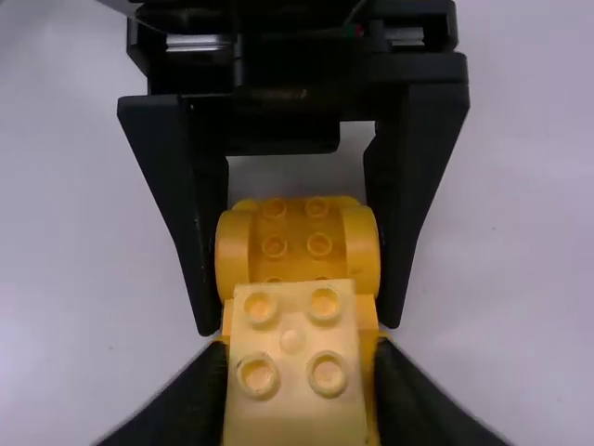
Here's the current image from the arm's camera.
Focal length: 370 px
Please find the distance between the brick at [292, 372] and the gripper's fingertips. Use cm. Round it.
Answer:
Looks like 1 centimetre.
